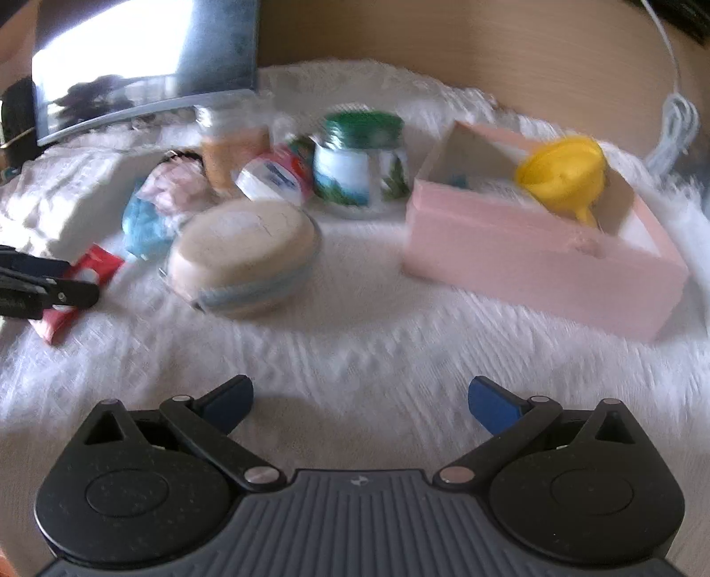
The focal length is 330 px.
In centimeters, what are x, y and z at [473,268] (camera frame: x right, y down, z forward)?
(7.0, -2.0, 19.3)

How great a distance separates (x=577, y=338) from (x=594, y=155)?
158 millimetres

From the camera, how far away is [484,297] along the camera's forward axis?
0.20 meters

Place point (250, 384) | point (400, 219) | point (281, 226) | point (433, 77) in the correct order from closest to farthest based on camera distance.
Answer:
point (250, 384) → point (281, 226) → point (400, 219) → point (433, 77)

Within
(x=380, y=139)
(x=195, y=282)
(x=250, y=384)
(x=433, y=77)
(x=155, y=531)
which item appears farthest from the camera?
(x=433, y=77)

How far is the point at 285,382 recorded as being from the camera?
155 mm

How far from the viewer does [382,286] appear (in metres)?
0.21

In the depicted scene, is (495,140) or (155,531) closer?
(155,531)

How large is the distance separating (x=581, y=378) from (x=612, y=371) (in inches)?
1.16

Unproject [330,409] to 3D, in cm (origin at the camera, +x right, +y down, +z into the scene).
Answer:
(-1.3, 4.9, 14.5)

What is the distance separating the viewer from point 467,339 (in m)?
0.18

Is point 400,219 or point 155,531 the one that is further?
point 400,219

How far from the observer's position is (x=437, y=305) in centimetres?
19.6

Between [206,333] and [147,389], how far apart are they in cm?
4.7

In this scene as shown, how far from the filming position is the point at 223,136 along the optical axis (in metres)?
0.24

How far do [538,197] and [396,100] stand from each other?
0.653ft

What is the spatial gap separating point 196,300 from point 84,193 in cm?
26.2

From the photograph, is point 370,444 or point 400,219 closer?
point 370,444

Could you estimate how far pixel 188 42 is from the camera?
0.26 meters

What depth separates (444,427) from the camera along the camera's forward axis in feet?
0.46

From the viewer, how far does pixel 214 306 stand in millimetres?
166

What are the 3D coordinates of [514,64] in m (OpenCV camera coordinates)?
(0.183, -0.278, 0.285)

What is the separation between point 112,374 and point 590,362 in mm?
279
